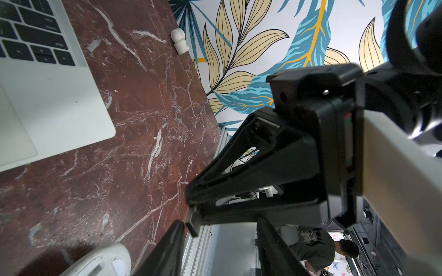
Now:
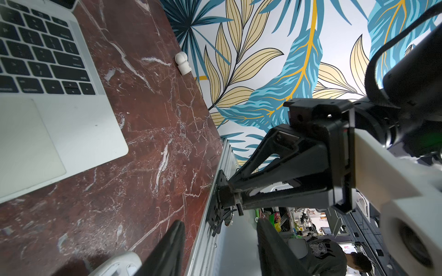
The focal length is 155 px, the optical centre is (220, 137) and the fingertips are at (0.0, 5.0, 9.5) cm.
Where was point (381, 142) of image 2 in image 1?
[406, 130]
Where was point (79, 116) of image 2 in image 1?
[55, 89]
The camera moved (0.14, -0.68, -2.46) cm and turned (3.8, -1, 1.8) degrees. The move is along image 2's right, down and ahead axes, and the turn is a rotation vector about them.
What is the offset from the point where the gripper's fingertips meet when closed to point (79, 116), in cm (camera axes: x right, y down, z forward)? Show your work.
Match in image 1: (55, 89)
Lens distortion: small
With the camera's turn undone = (55, 89) rotated by (-3.8, 1, -1.8) degrees = (62, 106)
Disparity in x = 62 - 79 = -17 px
Pixels from centre = 62 - 220 = -158 px
Depth = (focal length * move right - pixels from centre * move ahead) / disparity = (155 * 0.14 - (-158) * (-2.46)) / (-17) = (21.7 - 388.68) / (-17) = -366.98 / (-17) = 21.6 cm
Right of the camera = (x - centre x) * depth / focal length = (79 - 220) * 21.6 / 155 = -19.6 cm
Down from the camera = (y - centre y) * depth / focal length = (116 - 137) * 21.6 / 155 = -2.9 cm
From the fingertips = (right, down, depth) - fingertips = (-19.6, -2.9, 21.6) - (0.0, 5.0, 9.5) = (-19.6, -7.9, 12.1) cm
Is that point where the fingertips would close? no
